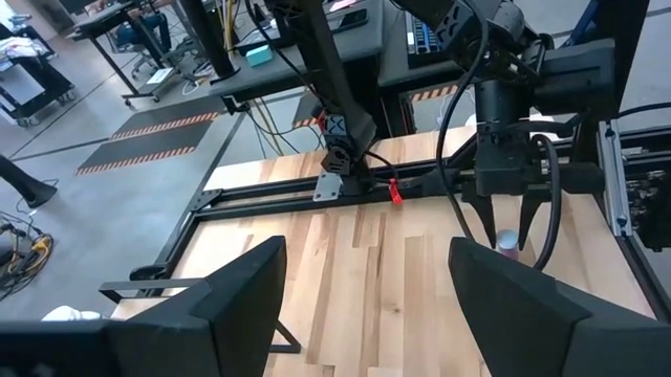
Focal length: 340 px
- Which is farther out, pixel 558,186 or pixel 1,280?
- pixel 1,280
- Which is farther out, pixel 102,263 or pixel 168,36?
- pixel 168,36
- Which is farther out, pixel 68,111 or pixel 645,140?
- pixel 68,111
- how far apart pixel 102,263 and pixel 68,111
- 3.62 meters
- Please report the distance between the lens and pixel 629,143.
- 0.51 meters
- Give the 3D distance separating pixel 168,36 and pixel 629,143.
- 4.71 meters
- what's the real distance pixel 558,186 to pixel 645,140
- 0.32 meters
